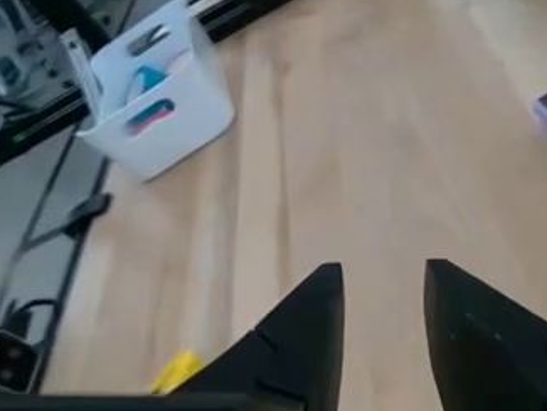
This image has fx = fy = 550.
- point (216, 234) depth value: 45.2 cm
- camera-to-point (206, 138) distance: 54.7 cm
- point (101, 261) camera distance: 52.3 cm
- point (160, 374) z-depth: 38.5 cm
- camera depth of point (162, 224): 50.6 cm
- depth of point (130, 135): 53.2 cm
- lens-to-point (524, 322) distance: 7.4 cm
- point (130, 135) to point (216, 234) dist: 15.0 cm
